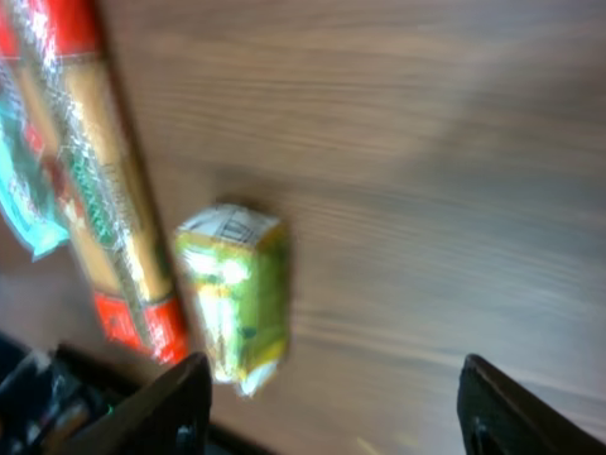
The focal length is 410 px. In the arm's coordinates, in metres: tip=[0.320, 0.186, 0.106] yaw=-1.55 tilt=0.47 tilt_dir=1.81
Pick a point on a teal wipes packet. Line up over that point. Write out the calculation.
Teal wipes packet: at (6, 168)
Spot straight below the gripper: (451, 185)
Offset right in the image: about -0.327 m
Offset up in the image: about -0.041 m (measured parallel to the ground, though from here the point appears above the landing spot)
Image right, in the arm's axes = (cos(yaw), sin(yaw)) = (cos(-1.55), sin(-1.55)) = (0.021, -1.000)
Image up, in the arm's axes = (-sin(yaw), cos(yaw)) = (1.000, 0.021)
Move = offset right * image right + offset up * image up = -0.327 * (0.021, -1.000) + (-0.041) * (1.000, 0.021) = (-0.048, 0.326) m
Goal = tip + move = (0.320, 0.186) + (-0.048, 0.326) = (0.272, 0.512) m
Distance to move = sqrt((-0.048)^2 + 0.326^2) = 0.330 m
Lined up before the move (within 0.02 m)? 0.330 >= 0.02, so no
